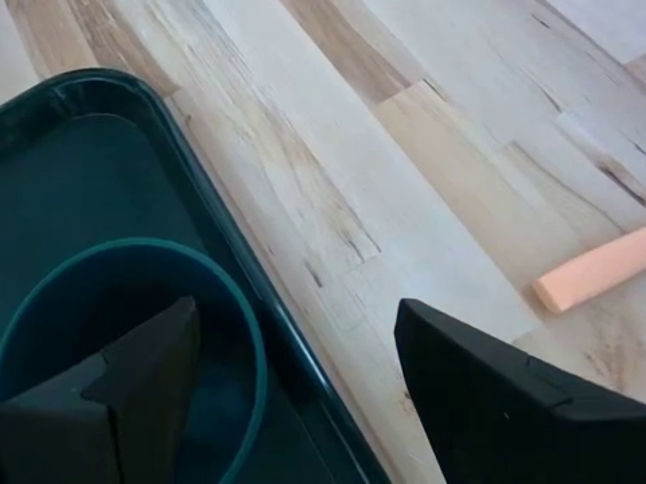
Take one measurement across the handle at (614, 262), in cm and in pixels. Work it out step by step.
Actual size ≈ 1.9 cm
Edge pixels: (605, 244), (623, 280)
Size in the image = √((623 - 605)² + (280 - 244)²) = 40 px
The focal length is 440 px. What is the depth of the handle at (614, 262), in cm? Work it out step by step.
Depth = focal length · actual size / size in the image = 440 · 1.9 / 40 = 20.9 cm
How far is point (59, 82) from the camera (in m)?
0.284
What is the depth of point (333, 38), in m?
0.289
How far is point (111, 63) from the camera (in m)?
0.315
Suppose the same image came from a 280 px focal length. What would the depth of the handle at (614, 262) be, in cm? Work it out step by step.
Depth = focal length · actual size / size in the image = 280 · 1.9 / 40 = 13.3 cm
